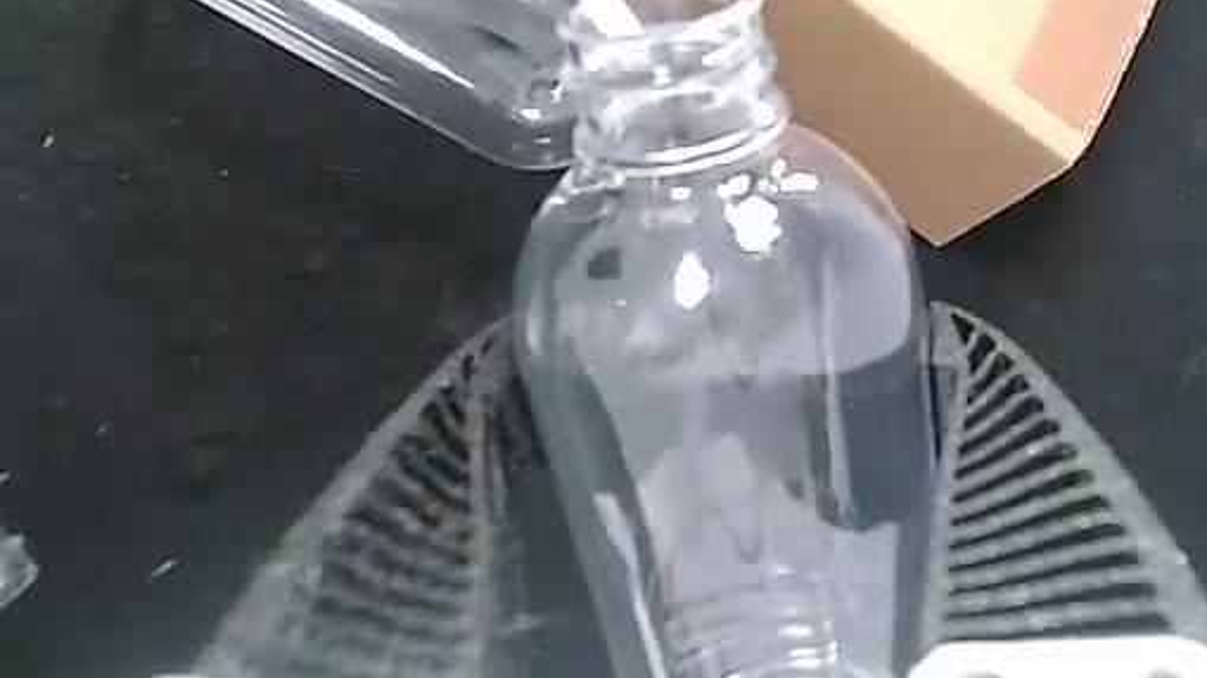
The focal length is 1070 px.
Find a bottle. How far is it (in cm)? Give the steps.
Location: (719, 335)
Edge pixels: (526, 391), (927, 377)
Span in the image = sqrt((927 - 526)^2 + (391 - 377)^2) = 401 px
True span ≈ 4.3 cm
Depth = focal length * true span / span in the image = 1070 * 4.3 / 401 = 11.5 cm
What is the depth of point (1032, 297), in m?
0.258
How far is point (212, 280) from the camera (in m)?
0.195
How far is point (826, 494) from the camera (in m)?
0.112
